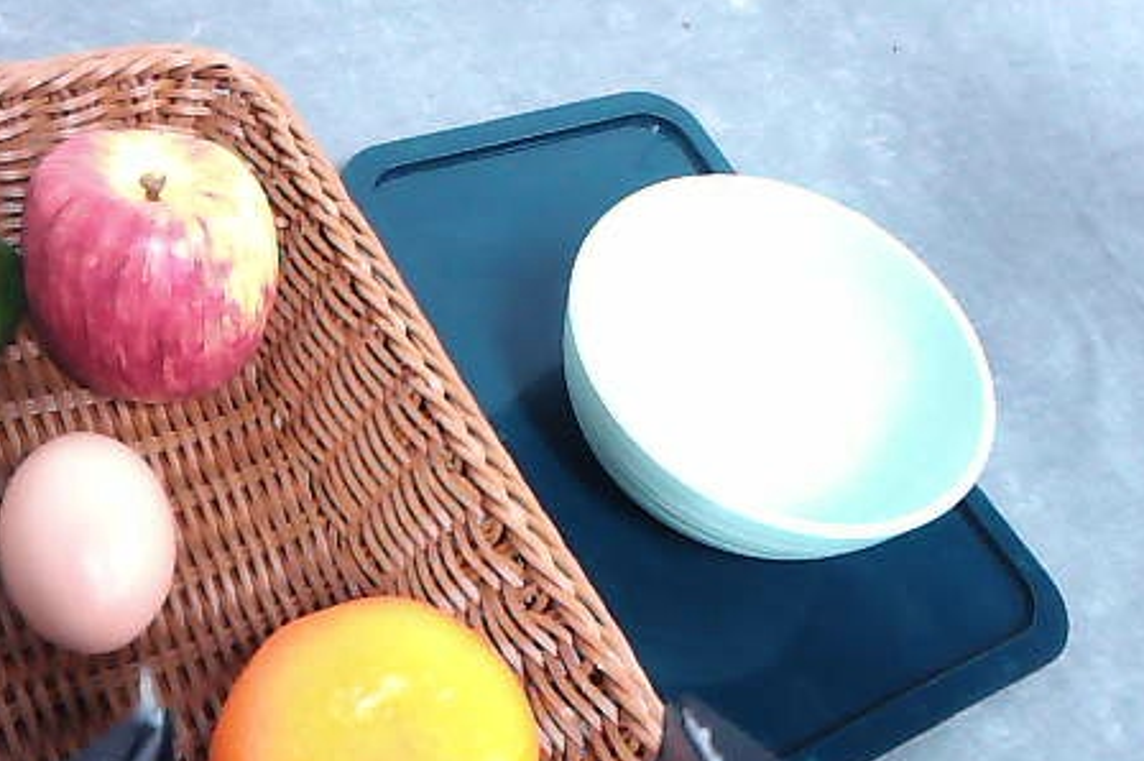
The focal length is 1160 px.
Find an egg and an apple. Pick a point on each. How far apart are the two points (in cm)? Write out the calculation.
Egg: pixel (85, 519), depth ≈ 28.9 cm
Apple: pixel (149, 231), depth ≈ 30.2 cm
Offset in the image plane ≈ 7.6 cm
Depth offset = 30.2 − 28.9 = 1.3 cm
Distance = √(offset in the image plane² + depth offset²) = √(7.6² + 1.3²) = 7.7 cm
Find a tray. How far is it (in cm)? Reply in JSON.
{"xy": [841, 655], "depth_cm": 37.4}
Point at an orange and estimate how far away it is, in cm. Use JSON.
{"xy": [376, 736], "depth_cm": 25.5}
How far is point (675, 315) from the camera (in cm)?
41.5
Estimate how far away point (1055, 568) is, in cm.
41.6
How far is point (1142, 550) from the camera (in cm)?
42.9
